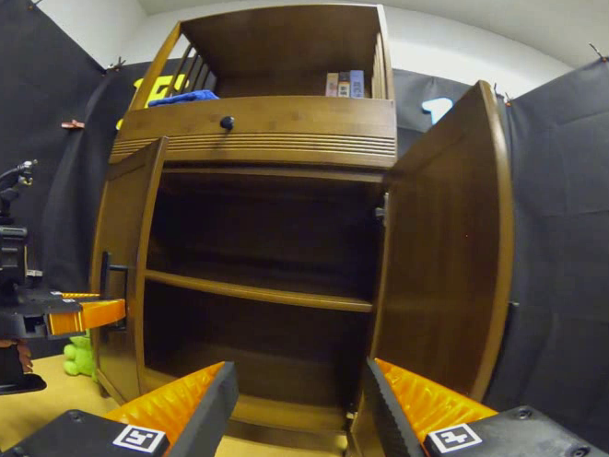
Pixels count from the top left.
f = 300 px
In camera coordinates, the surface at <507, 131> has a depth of 40.0 in.
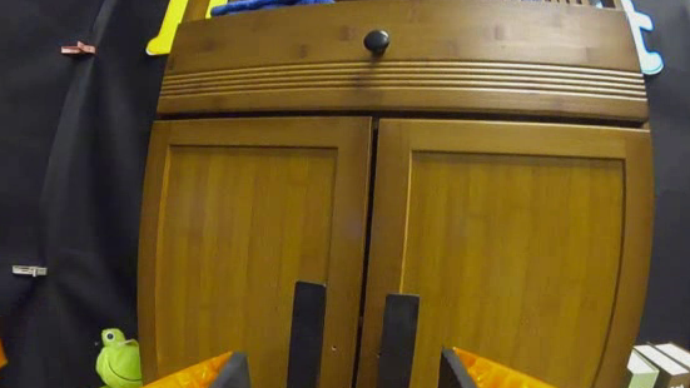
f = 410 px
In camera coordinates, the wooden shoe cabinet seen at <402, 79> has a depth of 15.0 in.
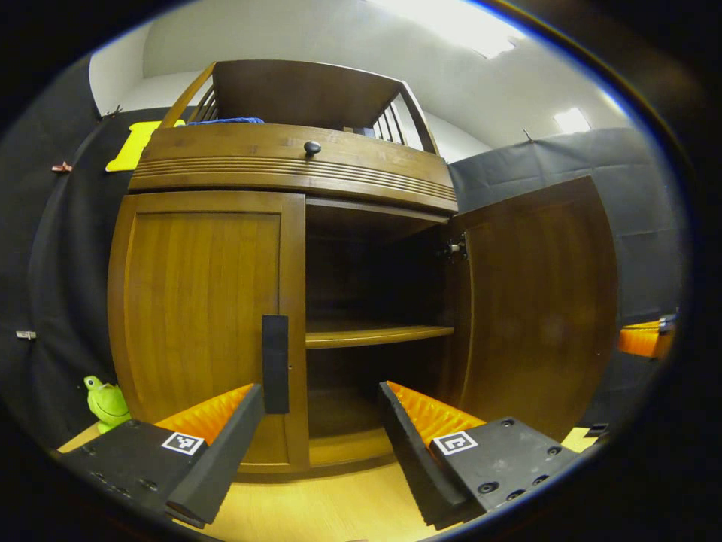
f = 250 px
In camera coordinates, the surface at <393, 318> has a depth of 22.8 in.
